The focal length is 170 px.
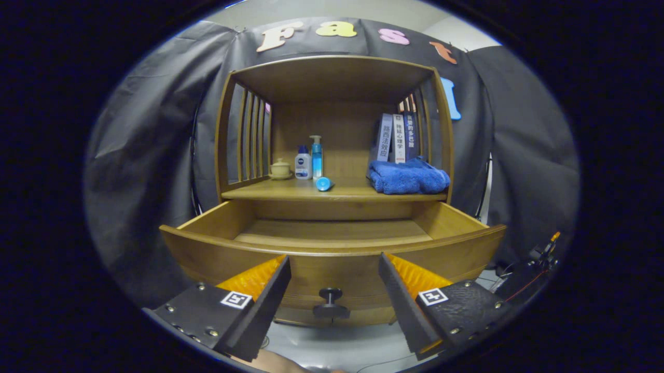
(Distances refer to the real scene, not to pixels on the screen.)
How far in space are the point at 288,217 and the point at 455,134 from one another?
0.86 meters

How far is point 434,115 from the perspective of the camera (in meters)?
0.64

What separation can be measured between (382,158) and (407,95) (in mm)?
316

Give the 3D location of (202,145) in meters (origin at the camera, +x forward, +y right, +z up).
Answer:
(0.565, -0.611, 0.253)

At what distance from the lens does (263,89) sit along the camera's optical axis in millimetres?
442

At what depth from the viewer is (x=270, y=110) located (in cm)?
60.3

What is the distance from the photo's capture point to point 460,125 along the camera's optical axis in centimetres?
63.4

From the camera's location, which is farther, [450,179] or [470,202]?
[470,202]

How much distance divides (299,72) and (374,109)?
1.269 feet

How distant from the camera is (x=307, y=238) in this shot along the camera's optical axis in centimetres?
39.1

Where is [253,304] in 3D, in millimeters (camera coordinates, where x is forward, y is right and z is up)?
(64, -45, -69)

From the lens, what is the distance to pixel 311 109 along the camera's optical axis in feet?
2.08

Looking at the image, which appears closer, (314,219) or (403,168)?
(403,168)

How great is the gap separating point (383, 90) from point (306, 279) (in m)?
0.65

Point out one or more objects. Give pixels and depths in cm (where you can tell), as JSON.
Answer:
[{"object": "folded blue towel", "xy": [409, 176], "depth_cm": 32.9}, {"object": "small lidded cup", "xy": [280, 169], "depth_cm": 58.9}, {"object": "cabinet", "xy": [332, 72], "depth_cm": 36.8}, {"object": "drawer", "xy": [332, 248]}, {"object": "taller blue pump bottle", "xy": [316, 157], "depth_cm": 61.1}, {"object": "desk", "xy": [290, 192], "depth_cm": 37.3}]

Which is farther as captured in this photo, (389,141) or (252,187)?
(389,141)

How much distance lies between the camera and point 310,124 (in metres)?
0.65

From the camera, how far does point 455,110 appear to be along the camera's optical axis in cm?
61.5
